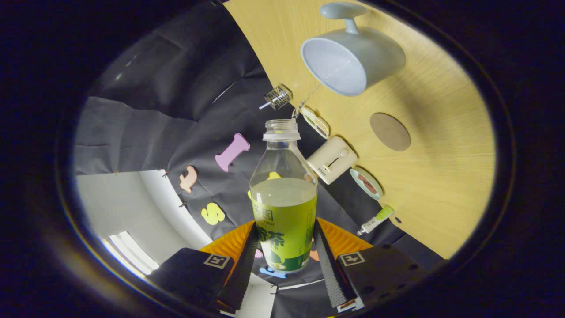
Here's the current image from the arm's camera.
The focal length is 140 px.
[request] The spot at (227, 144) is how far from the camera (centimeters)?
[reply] Estimated at 95.3 centimeters.
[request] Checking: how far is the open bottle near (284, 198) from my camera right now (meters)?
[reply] Its depth is about 0.103 meters.
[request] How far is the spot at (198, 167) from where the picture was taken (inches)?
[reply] I'd say 39.8 inches.
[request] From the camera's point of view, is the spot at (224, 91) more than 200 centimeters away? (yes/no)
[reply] no
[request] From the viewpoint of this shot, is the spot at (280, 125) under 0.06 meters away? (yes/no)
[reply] no
